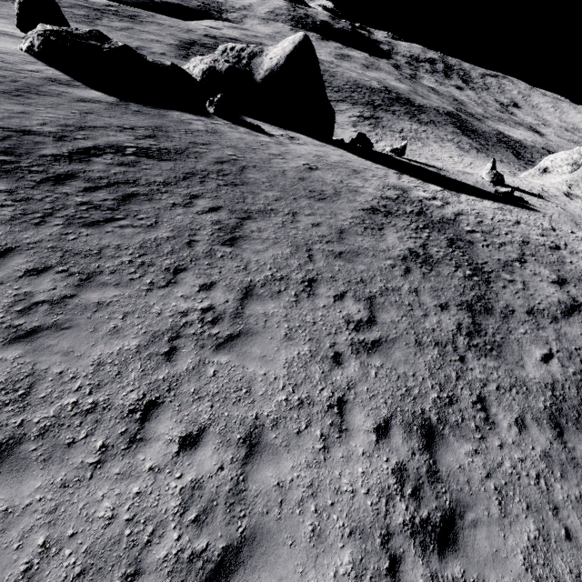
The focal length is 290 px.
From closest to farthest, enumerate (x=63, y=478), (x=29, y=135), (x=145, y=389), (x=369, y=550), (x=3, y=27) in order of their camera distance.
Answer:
(x=63, y=478)
(x=369, y=550)
(x=145, y=389)
(x=29, y=135)
(x=3, y=27)

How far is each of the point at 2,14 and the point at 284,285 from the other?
5835 centimetres

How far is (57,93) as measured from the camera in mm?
14336

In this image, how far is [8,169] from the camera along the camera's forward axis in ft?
31.4

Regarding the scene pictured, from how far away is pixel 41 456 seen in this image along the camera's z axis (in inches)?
190

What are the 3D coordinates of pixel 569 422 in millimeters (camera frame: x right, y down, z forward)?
(7745, 3651, 8086)

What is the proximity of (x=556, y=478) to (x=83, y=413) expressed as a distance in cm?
1037

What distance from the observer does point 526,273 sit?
45.7ft

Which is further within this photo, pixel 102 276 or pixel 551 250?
pixel 551 250

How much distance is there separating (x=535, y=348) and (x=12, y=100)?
23055mm

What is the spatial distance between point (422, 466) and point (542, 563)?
2.48 meters

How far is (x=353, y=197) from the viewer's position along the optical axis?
1511 cm

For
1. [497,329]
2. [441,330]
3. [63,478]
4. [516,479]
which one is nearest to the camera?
[63,478]

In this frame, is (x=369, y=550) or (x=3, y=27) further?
(x=3, y=27)

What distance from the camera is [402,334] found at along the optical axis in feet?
29.5

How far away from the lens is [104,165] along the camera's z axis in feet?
36.7

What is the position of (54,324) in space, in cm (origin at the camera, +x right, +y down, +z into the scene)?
(-526, 74, 646)

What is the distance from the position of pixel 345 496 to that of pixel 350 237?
9185mm

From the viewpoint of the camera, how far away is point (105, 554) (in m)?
4.22

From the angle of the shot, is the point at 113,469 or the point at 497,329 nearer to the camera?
the point at 113,469

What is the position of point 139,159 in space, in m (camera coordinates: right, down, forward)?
(-6.33, -5.50, 12.17)

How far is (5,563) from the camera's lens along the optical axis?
394 cm

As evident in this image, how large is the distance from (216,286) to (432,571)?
7.55 metres
